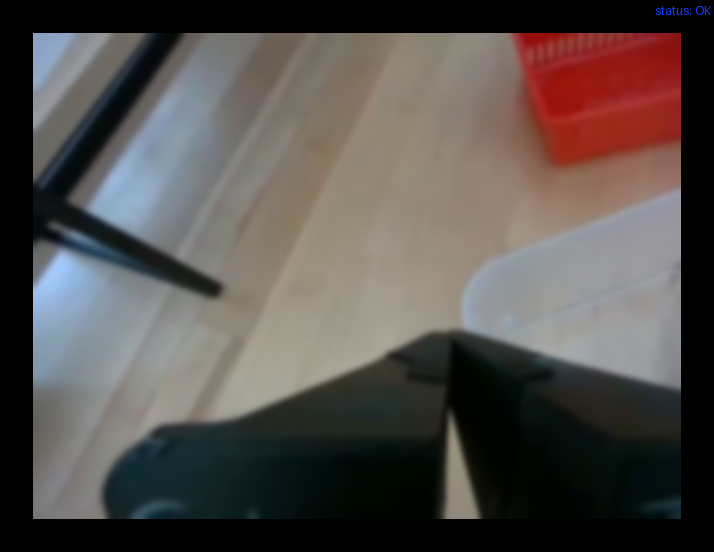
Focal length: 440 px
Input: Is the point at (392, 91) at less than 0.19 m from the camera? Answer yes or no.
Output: no
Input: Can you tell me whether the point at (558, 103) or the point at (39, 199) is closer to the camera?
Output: the point at (39, 199)
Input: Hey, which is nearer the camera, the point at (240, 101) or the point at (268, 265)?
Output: the point at (268, 265)
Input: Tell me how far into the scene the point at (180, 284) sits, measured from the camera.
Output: approximately 0.300 m
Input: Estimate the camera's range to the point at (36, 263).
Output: approximately 0.373 m
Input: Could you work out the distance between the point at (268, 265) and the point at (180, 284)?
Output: approximately 0.057 m
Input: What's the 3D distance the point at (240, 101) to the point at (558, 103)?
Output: approximately 0.265 m
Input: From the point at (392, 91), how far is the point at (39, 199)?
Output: approximately 0.252 m
